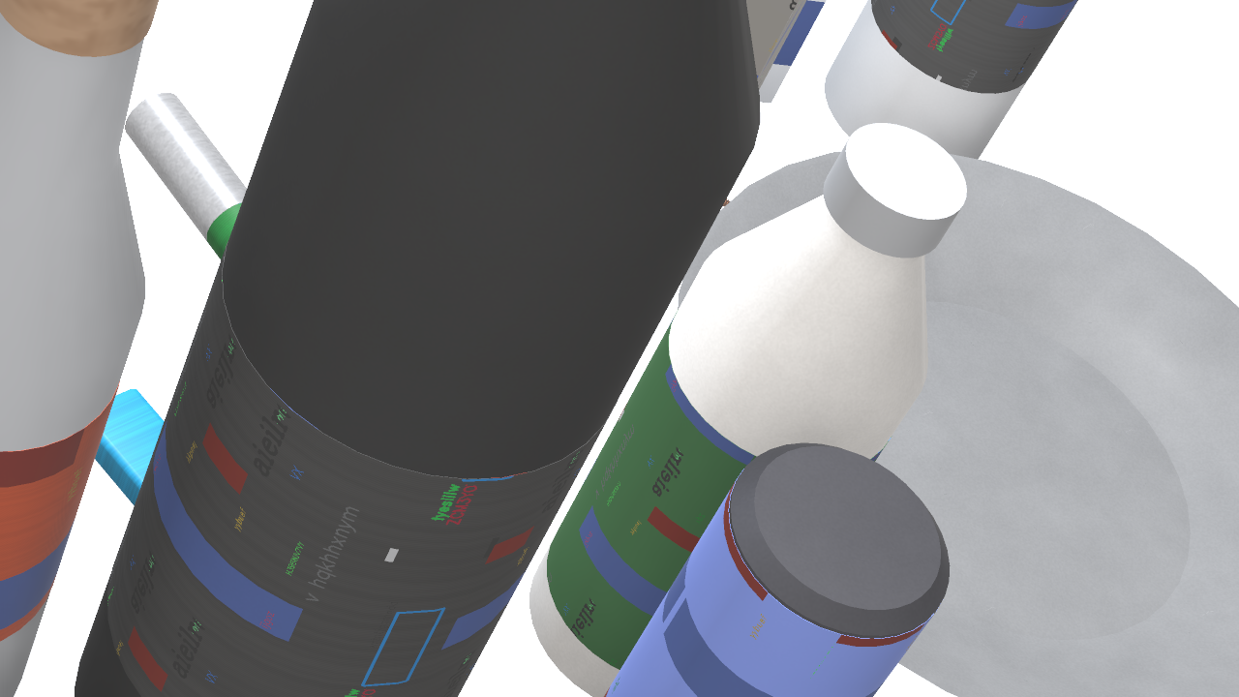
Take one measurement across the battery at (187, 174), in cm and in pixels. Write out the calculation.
Physical span ≈ 1.8 cm
Endpoints: (168, 189), (219, 152)
Span in pixels = √((219 − 168)² + (189 − 152)²) = 63 px
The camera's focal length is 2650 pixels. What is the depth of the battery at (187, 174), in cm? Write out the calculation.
Depth = focal length × physical span ÷ span in pixels = 2650 × 1.8 ÷ 63 = 75.7 cm
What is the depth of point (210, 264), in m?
0.758
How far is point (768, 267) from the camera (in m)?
0.617
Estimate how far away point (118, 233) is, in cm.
53.0
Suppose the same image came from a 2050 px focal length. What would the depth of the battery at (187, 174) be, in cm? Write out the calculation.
Depth = focal length × physical span ÷ span in pixels = 2050 × 1.8 ÷ 63 = 58.6 cm
